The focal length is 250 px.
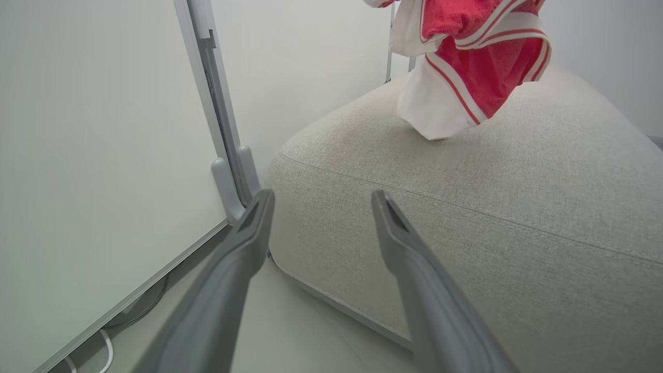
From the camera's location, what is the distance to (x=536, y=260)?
0.228 meters

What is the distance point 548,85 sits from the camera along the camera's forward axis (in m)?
0.488

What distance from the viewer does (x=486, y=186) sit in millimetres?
267

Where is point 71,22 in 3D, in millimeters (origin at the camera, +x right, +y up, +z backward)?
(-366, 221, -331)

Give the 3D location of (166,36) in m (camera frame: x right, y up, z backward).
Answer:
(-0.299, 0.259, -0.447)

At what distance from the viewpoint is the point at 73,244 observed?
15.46 inches

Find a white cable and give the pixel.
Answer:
(110,351)

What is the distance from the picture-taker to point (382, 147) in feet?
1.132

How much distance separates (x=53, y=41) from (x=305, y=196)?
407mm

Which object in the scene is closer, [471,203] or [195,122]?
[471,203]

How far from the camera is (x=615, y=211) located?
8.70 inches

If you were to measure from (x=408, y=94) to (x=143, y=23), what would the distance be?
451 mm

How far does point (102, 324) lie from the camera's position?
45.5 centimetres

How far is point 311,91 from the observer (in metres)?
0.871

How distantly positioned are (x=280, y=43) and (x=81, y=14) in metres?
0.437

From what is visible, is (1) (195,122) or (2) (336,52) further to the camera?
(2) (336,52)

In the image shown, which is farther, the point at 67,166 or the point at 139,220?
the point at 139,220

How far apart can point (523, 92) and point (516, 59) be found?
0.888 ft
